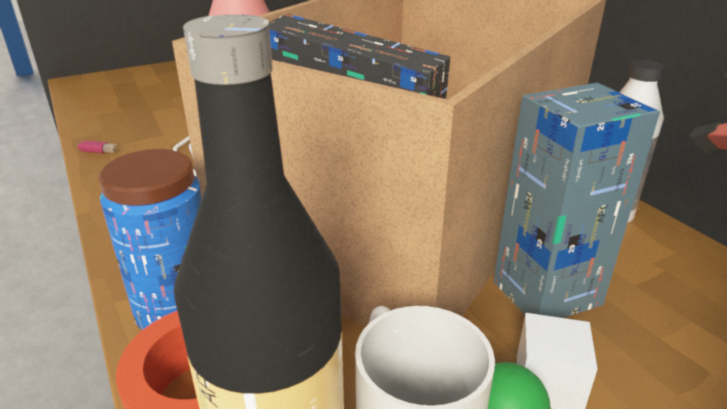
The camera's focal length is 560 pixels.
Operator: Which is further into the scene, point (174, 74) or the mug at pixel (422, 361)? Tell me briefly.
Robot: The more distant is point (174, 74).
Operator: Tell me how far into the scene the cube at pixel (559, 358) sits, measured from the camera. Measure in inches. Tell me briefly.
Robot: It's 15.8 inches away.
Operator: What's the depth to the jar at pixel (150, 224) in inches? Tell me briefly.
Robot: 16.5 inches, roughly.
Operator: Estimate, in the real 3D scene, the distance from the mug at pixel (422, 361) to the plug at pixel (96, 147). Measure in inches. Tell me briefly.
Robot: I get 23.4 inches.
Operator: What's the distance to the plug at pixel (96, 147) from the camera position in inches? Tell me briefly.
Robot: The depth is 30.6 inches.
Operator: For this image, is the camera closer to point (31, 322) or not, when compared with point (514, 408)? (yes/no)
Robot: no
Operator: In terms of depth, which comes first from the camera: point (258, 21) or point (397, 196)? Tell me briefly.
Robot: Point (258, 21) is the nearer one.
